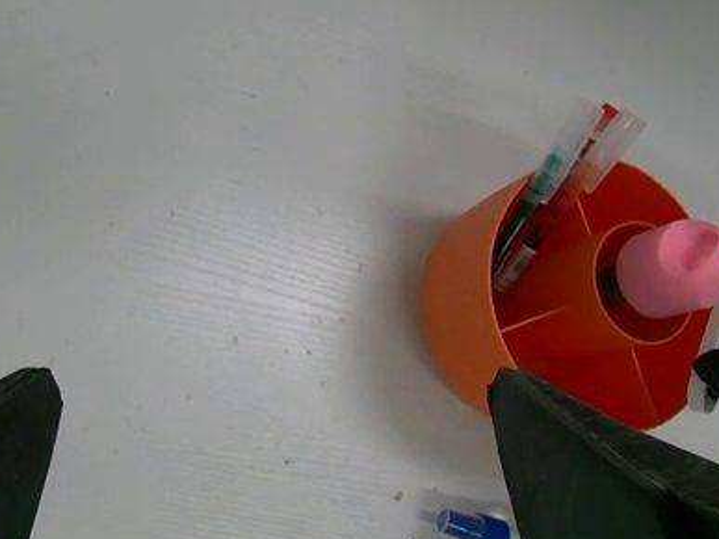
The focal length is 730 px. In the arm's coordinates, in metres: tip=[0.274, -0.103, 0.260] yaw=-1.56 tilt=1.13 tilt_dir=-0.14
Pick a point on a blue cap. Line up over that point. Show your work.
Blue cap: pixel (485, 534)
Spot straight below the gripper: (143, 432)
Offset right in the picture ≈ 0.190 m
Offset up in the picture ≈ -0.056 m
Picture right, in the arm's axes = (cos(yaw), sin(yaw)) = (cos(-1.56), sin(-1.56)) = (0.011, -1.000)
Picture up, in the arm's axes = (-sin(yaw), cos(yaw)) = (1.000, 0.011)
Move = offset right × picture right + offset up × picture up = 0.190 × (0.011, -1.000) + (-0.056) × (1.000, 0.011) = (-0.054, -0.191) m
New position = tip + move = (0.274, -0.103) + (-0.054, -0.191) = (0.220, -0.294) m
Distance to move = √((-0.054)² + (-0.191)²) = 0.198 m
Lined up before the move (within 0.02 m)? 0.198 ≥ 0.02, so no
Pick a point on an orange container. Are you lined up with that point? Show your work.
Orange container: pixel (625, 363)
Spot straight below the gripper: (143, 432)
Offset right in the picture ≈ 0.237 m
Offset up in the picture ≈ 0.034 m
Picture right, in the arm's axes = (cos(yaw), sin(yaw)) = (cos(-1.56), sin(-1.56)) = (0.011, -1.000)
Picture up, in the arm's axes = (-sin(yaw), cos(yaw)) = (1.000, 0.011)
Move = offset right × picture right + offset up × picture up = 0.237 × (0.011, -1.000) + 0.034 × (1.000, 0.011) = (0.037, -0.237) m
New position = tip + move = (0.274, -0.103) + (0.037, -0.237) = (0.311, -0.340) m
Distance to move = √(0.037² + (-0.237)²) = 0.240 m
Lined up (within 0.02 m)? 0.240 ≥ 0.02, so no
